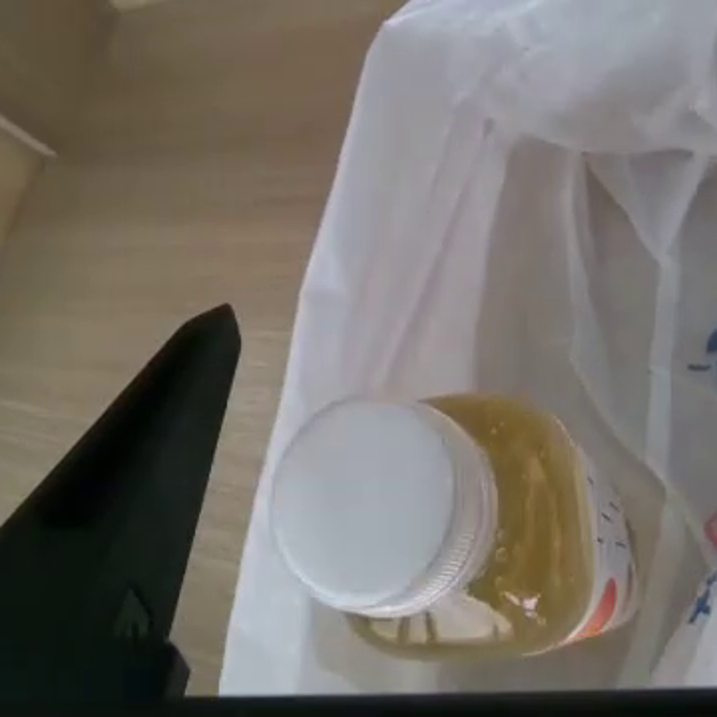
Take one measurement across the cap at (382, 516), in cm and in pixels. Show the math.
Real span ≈ 3.2 cm
Edge pixels: (375, 616), (391, 402)
Span in pixels = sqrt((391 - 375)^2 + (616 - 402)^2) = 215 px
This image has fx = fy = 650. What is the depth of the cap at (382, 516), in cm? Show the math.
Depth = focal length * real span / span in pixels = 650 * 3.2 / 215 = 9.7 cm
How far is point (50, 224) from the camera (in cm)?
47.3
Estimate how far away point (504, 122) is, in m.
0.279
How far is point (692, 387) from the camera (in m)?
0.258
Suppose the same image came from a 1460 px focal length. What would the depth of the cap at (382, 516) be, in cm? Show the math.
Depth = focal length * real span / span in pixels = 1460 * 3.2 / 215 = 21.7 cm
